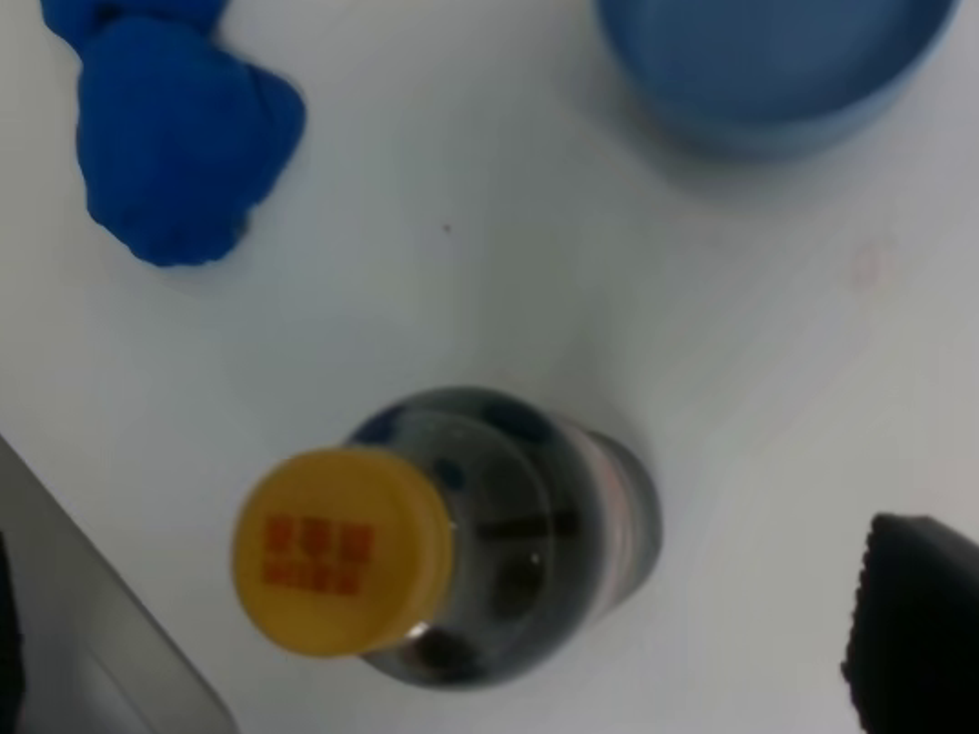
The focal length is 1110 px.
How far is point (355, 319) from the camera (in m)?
0.427
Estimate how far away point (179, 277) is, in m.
0.447
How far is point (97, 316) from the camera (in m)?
0.453
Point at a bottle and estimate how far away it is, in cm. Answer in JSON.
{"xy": [452, 560], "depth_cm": 17.4}
